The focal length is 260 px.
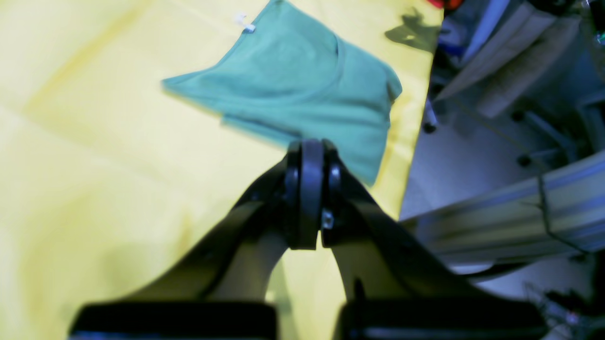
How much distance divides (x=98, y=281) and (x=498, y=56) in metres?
1.47

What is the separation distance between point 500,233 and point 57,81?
467 mm

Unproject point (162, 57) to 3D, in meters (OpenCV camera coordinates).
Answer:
(-0.162, -0.128, 0.284)

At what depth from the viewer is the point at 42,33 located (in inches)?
9.76

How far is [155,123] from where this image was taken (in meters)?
0.26

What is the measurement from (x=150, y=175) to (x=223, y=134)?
0.264ft

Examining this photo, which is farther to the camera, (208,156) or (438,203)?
(438,203)

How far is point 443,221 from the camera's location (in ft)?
1.11

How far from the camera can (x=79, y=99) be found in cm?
24.0

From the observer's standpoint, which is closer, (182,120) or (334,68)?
(182,120)

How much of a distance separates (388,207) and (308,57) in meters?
0.23

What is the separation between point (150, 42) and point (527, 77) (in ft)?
4.79

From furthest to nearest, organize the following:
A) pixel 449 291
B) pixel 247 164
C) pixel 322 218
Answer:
1. pixel 247 164
2. pixel 322 218
3. pixel 449 291

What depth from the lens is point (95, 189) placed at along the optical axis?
8.69 inches

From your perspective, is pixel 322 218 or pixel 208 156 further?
pixel 208 156

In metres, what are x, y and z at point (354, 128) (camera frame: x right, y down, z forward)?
(0.063, -0.059, 0.342)

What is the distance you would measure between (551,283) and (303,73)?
5.661ft

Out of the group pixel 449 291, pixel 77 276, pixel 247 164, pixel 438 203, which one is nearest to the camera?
pixel 449 291

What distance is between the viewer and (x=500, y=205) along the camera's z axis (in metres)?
0.28

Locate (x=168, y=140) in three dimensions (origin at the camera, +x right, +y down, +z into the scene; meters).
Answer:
(-0.139, -0.032, 0.256)

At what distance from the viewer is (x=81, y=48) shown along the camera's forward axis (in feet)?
0.84

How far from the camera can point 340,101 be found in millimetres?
351

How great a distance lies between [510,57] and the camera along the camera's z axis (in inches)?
43.54
